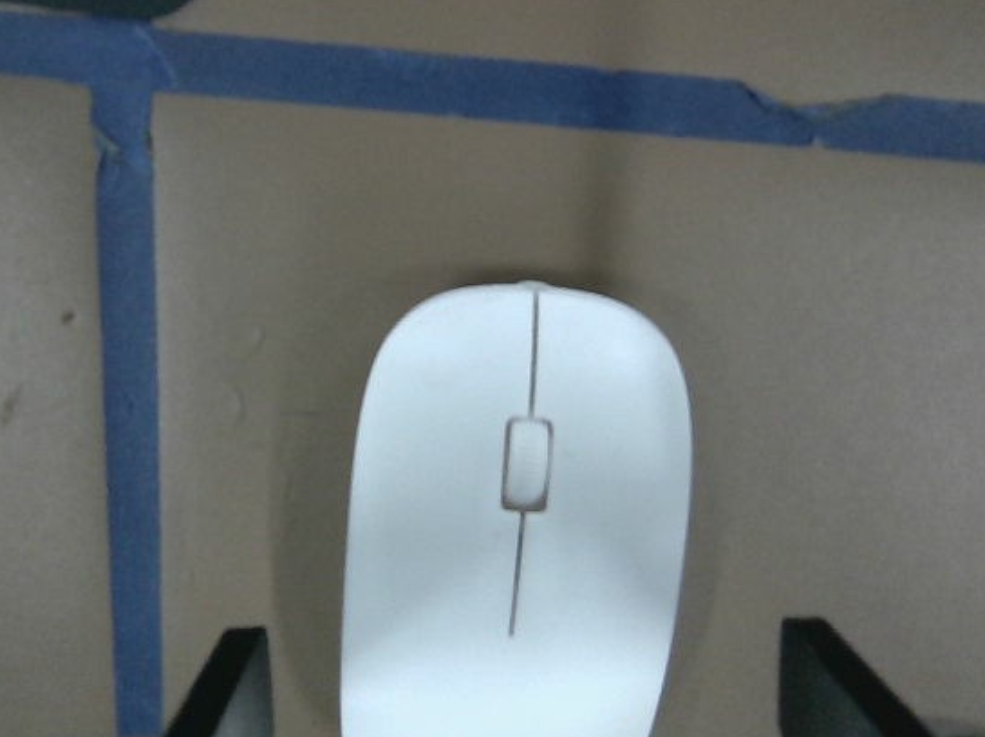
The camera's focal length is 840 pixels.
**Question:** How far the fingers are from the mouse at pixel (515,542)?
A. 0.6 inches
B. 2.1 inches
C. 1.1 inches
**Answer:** C

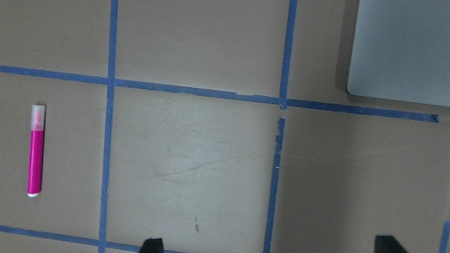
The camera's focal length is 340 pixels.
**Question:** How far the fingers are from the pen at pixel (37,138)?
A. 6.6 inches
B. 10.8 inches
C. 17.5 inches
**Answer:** C

